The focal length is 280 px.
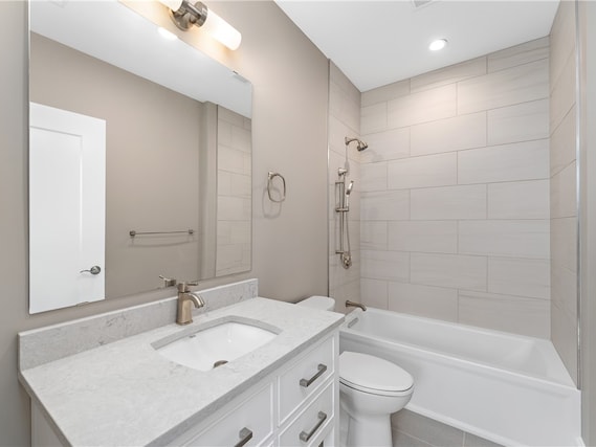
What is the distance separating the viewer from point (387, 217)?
8.71 feet

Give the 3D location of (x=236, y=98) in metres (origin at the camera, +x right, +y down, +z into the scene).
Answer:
(-0.31, -0.63, 1.43)

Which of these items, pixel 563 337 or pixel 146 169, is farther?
pixel 563 337

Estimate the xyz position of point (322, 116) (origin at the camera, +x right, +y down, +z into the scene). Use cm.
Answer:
(18, -83, 220)

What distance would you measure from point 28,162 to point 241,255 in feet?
2.92

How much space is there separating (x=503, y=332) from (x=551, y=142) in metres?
1.39

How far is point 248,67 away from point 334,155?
106 centimetres

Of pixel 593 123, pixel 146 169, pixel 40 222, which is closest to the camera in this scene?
pixel 40 222

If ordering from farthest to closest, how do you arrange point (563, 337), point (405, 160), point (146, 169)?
point (405, 160) → point (563, 337) → point (146, 169)

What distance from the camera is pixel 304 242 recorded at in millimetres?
1981

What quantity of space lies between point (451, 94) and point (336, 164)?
3.62ft

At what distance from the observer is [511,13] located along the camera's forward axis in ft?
5.92

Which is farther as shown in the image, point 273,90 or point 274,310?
point 273,90

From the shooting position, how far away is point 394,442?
1783 millimetres

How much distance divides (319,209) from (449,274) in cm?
122

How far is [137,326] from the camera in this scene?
1.01 metres

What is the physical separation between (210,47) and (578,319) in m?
2.20

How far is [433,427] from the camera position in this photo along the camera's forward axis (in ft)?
5.64

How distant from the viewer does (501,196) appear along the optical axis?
2.17 m

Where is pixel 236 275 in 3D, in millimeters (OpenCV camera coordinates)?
(-316, 267, 1439)

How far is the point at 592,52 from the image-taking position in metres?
1.28

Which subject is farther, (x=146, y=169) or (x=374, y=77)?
(x=374, y=77)

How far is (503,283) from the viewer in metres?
2.16
